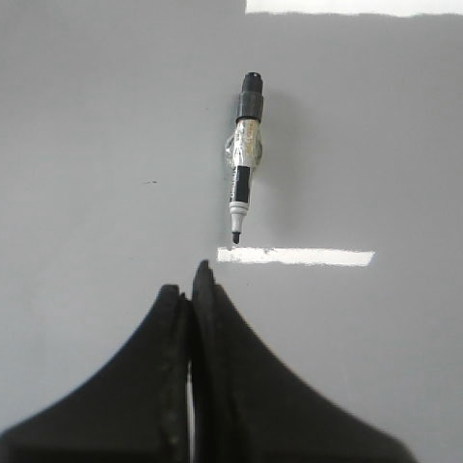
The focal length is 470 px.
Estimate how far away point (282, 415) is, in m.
0.07
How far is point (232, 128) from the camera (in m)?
0.39
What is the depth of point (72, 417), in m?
0.06
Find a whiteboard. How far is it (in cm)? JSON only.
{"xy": [29, 144], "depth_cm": 38.5}
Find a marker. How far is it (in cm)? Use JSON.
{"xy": [243, 152], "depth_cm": 35.8}
